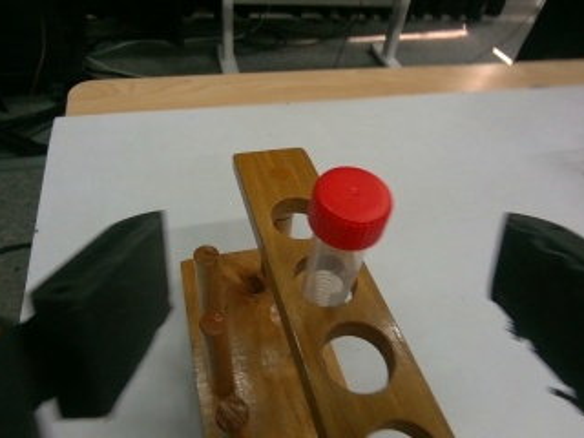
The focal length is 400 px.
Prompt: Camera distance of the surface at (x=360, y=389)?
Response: The range from the camera to the surface at (x=360, y=389) is 19.9 centimetres.

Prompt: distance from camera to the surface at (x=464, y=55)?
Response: In camera coordinates, the surface at (x=464, y=55) has a depth of 203.3 centimetres.

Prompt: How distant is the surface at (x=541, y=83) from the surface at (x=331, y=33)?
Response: Going straight from the surface at (x=331, y=33) to the surface at (x=541, y=83) covers 169.6 centimetres.

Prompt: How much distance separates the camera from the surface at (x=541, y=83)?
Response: The surface at (x=541, y=83) is at a depth of 51.5 centimetres.

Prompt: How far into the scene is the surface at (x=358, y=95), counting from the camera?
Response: In camera coordinates, the surface at (x=358, y=95) has a depth of 44.0 centimetres.

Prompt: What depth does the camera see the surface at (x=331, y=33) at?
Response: The surface at (x=331, y=33) sits 202.2 centimetres from the camera.

